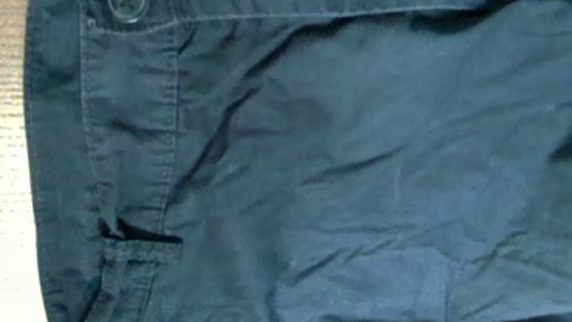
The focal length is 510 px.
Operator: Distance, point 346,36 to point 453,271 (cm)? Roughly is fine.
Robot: 16 centimeters
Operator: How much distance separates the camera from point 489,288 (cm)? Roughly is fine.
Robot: Looks like 32 centimeters.
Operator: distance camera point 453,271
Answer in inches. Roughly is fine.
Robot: 12 inches from the camera.
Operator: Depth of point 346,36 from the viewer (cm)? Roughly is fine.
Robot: I'd say 24 centimeters.
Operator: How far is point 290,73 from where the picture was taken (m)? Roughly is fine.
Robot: The depth is 0.24 meters.
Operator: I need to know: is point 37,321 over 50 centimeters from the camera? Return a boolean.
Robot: false
